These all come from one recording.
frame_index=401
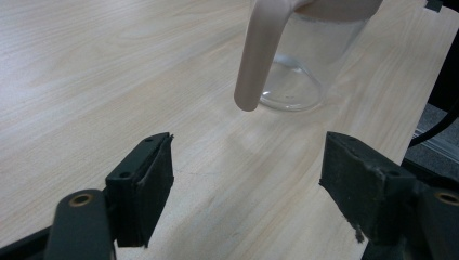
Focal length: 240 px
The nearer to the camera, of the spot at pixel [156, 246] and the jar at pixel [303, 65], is the spot at pixel [156, 246].
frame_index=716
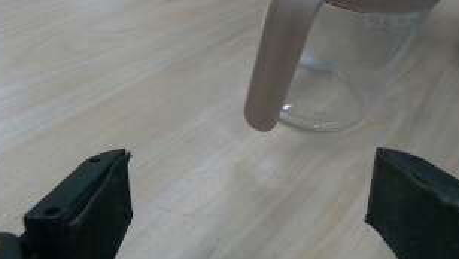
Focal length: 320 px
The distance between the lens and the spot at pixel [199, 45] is 238 mm.
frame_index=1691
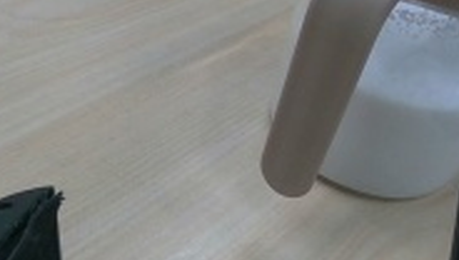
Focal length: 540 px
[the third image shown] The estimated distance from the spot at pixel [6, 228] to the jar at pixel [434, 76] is 127 mm.
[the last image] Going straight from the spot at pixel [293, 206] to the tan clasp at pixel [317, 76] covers 65 mm.
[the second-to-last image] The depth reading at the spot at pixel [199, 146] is 173 mm.
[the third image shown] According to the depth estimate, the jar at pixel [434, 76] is 159 mm from the camera.
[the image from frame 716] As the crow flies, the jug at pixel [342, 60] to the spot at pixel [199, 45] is 115 mm.
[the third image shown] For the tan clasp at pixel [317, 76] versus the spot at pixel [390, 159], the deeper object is the spot at pixel [390, 159].
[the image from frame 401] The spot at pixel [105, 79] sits 187 mm from the camera.
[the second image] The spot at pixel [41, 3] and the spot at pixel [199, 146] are 186 mm apart.
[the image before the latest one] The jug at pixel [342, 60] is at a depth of 155 mm.
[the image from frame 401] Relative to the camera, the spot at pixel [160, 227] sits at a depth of 123 mm.
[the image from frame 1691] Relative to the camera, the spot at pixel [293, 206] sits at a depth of 187 mm.
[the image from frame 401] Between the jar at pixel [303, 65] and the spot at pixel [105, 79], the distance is 152 mm.
